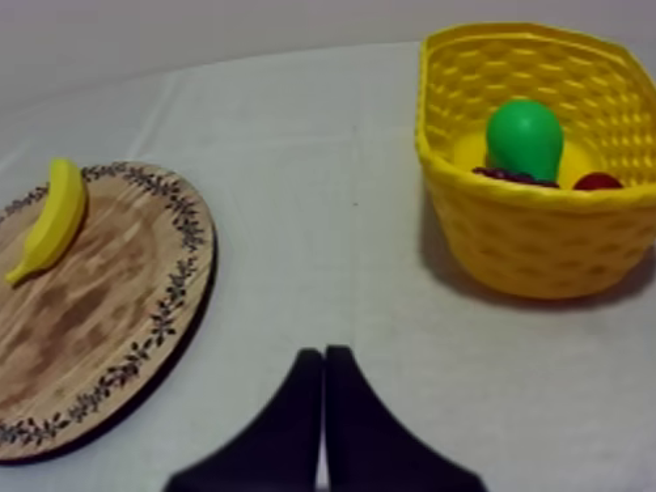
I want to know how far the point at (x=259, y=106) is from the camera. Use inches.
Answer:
20.7 inches
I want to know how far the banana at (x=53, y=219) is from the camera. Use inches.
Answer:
15.2 inches
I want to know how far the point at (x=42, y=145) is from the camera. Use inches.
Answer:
21.5 inches
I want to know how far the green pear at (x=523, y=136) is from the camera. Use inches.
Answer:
14.0 inches
